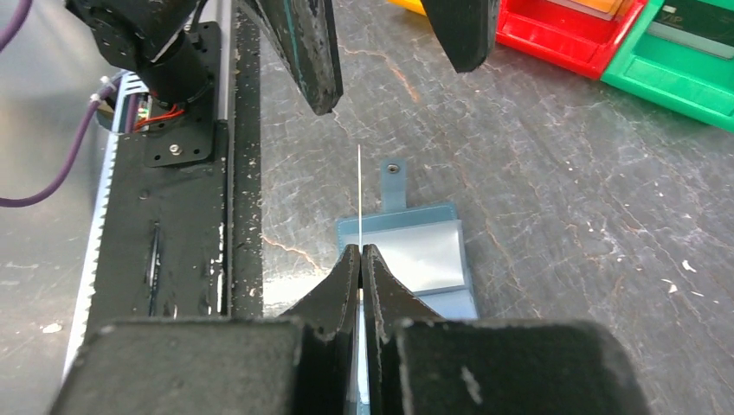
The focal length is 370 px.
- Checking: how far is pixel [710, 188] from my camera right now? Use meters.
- About 0.327m
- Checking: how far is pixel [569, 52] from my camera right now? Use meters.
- About 0.353m
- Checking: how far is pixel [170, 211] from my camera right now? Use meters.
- About 0.350m
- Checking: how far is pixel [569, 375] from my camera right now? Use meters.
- About 0.031m
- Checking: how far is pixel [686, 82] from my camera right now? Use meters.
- About 0.323m
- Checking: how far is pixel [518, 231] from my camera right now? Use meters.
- About 0.323m
